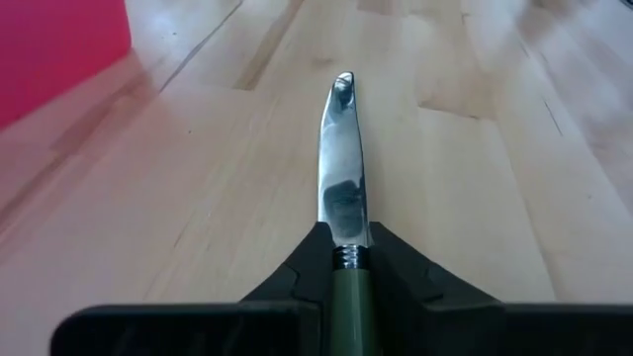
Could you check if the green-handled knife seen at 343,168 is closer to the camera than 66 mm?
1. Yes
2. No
2
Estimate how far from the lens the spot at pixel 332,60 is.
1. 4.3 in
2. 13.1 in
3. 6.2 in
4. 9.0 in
3
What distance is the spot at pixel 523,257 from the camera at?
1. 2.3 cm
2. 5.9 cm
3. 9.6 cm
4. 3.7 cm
3
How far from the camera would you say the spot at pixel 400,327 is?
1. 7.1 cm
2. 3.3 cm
1
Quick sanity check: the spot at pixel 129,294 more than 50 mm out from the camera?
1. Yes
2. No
1
